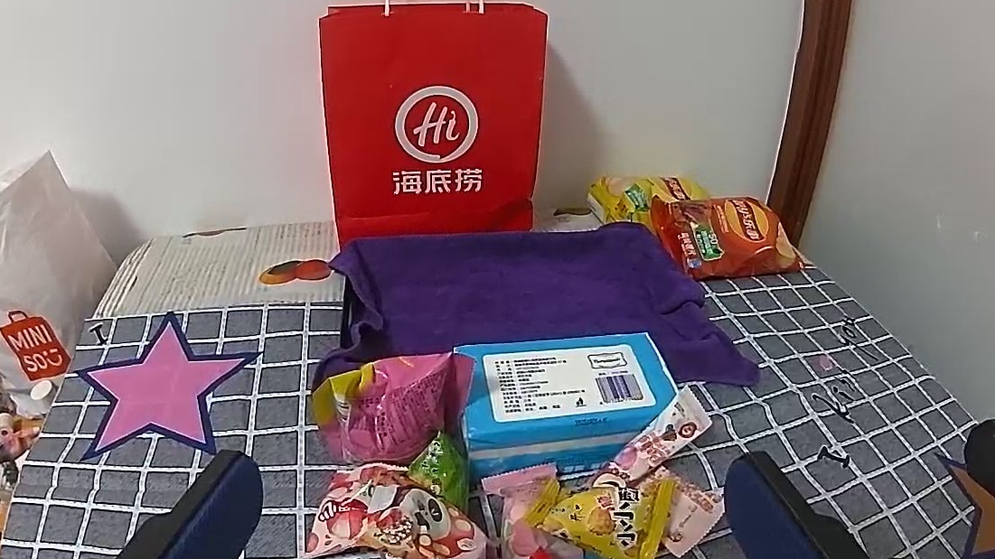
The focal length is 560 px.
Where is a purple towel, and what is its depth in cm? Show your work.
Position in the image: (421, 294)
Edge pixels: (345, 302), (702, 304)
Span in pixels = √((702 - 345)² + (304 - 302)²) = 357 px
Real span ≈ 34.5 cm
Distance from the camera = focal length × real span / span in pixels = 560 × 34.5 / 357 = 54.1 cm
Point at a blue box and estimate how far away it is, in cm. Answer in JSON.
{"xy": [557, 401], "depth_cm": 37.0}
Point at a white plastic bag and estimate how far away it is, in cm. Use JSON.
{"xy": [24, 258], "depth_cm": 45.6}
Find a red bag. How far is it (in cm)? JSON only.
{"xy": [431, 91], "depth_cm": 52.3}
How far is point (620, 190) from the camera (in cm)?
68.5
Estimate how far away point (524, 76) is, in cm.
53.4
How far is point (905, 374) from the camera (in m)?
0.47
